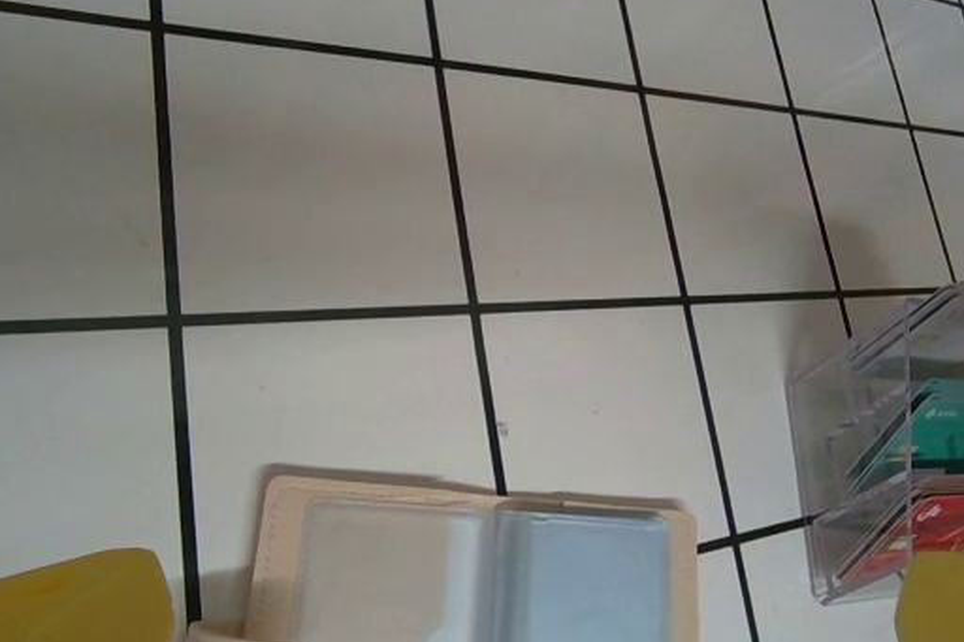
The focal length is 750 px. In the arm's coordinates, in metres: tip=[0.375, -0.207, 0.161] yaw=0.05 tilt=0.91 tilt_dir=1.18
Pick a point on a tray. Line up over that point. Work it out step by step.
Tray: at (829, 405)
Going straight down, the gripper lands at: (284, 577)
Error right in the picture: about 0.220 m
Error up in the picture: about 0.071 m
Picture right, in the arm's axes = (cos(yaw), sin(yaw)) = (cos(0.05), sin(0.05)) = (0.999, 0.050)
Picture up, in the arm's axes = (-sin(yaw), cos(yaw)) = (-0.050, 0.999)
Move = error right * picture right + error up * picture up = 0.220 * (0.999, 0.050) + 0.071 * (-0.050, 0.999) = (0.216, 0.082) m
Goal = tip + move = (0.375, -0.207) + (0.216, 0.082) = (0.591, -0.125) m
Distance to move = sqrt(0.216^2 + 0.082^2) = 0.231 m
Lined up to begin with (within 0.02 m)? 0.231 >= 0.02, so no
